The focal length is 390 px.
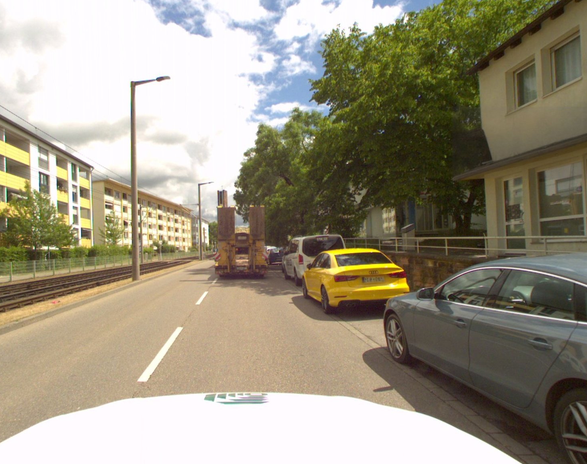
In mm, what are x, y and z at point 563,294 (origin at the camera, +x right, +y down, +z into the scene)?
(1876, 450, 3125)

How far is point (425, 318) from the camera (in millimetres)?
4492

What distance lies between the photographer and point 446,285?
452 cm

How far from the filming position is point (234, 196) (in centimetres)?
5434

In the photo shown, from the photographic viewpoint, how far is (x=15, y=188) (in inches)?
1307

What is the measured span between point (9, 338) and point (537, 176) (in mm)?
13332

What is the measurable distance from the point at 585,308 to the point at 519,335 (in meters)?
0.44

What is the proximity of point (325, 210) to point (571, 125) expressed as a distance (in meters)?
14.7

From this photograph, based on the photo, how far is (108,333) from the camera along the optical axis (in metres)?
6.50

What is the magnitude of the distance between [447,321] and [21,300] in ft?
39.5

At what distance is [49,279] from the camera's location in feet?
67.9

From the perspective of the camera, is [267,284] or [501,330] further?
[267,284]

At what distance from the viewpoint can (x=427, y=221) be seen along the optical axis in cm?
3131

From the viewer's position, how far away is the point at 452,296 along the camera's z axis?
15.0 feet

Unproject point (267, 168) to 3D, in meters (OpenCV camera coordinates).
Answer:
(-1.77, -3.76, 23.89)

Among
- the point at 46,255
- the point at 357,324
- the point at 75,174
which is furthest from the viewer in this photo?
the point at 75,174

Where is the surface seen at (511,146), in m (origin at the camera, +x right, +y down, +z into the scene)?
(5.66, -2.23, 11.65)

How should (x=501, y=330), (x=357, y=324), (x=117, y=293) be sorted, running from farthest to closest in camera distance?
(x=117, y=293)
(x=357, y=324)
(x=501, y=330)

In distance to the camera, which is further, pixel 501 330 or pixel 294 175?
pixel 294 175

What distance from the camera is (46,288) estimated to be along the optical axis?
49.7 feet

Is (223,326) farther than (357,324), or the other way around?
(357,324)

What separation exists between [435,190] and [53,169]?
135 feet

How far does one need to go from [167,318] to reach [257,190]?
71.4 ft
